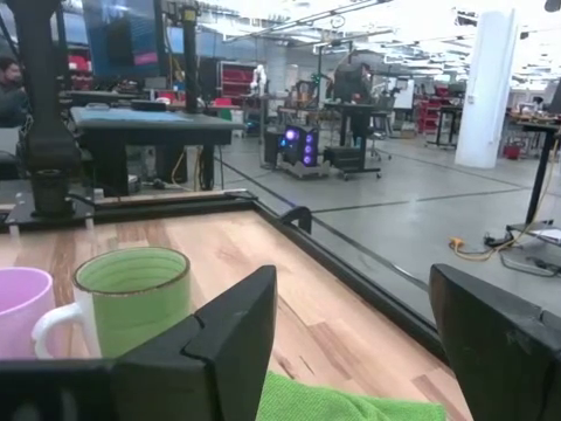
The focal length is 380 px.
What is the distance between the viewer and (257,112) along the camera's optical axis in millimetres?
5576

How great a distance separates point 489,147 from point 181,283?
224.69 inches

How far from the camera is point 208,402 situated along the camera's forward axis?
60 mm

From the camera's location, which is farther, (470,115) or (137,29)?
(470,115)

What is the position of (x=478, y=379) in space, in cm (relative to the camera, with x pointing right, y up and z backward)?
(4.2, -3.6, -7.6)

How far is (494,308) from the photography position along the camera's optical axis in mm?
70

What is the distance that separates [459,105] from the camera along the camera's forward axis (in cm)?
566.0

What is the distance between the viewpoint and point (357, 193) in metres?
4.386

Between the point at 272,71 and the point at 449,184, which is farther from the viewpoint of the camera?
the point at 272,71

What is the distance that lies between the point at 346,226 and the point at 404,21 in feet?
12.753

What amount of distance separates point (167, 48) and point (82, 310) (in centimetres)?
83.4

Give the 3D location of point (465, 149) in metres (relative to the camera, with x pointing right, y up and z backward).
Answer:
(2.669, 0.884, -5.223)

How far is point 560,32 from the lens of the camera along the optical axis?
4893 mm

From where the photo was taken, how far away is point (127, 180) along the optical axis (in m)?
1.125

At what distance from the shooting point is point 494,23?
4.727 meters

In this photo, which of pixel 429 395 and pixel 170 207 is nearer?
pixel 429 395

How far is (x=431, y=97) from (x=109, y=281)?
20.472ft

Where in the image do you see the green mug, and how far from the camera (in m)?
[133, 297], 0.287 m
